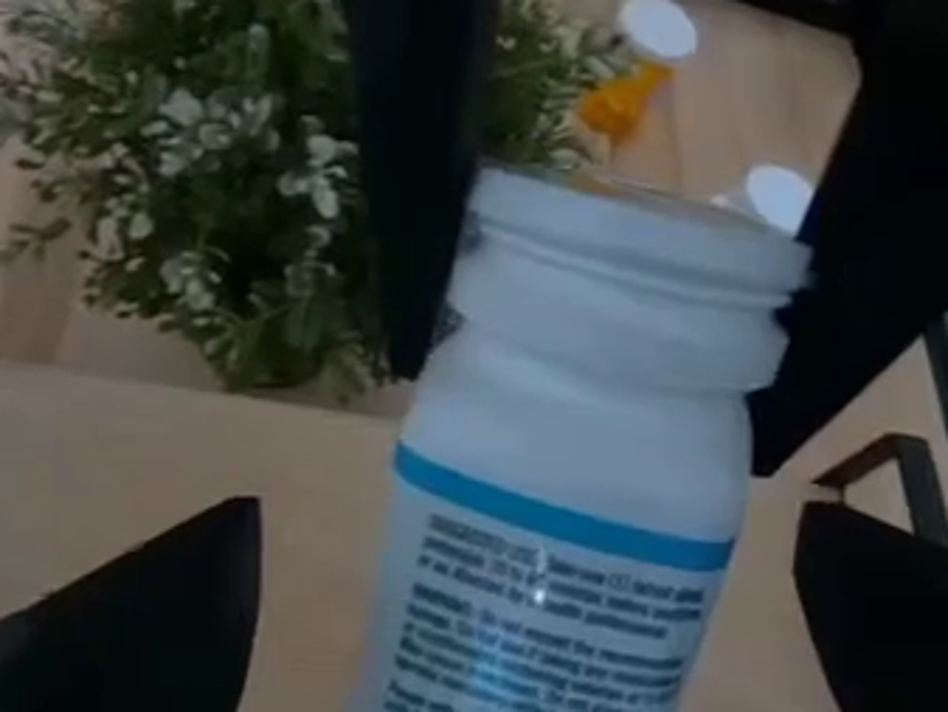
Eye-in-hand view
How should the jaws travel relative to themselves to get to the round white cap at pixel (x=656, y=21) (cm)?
Roughly 9.0 centimetres right, 7.5 centimetres up and 42.1 centimetres forward.

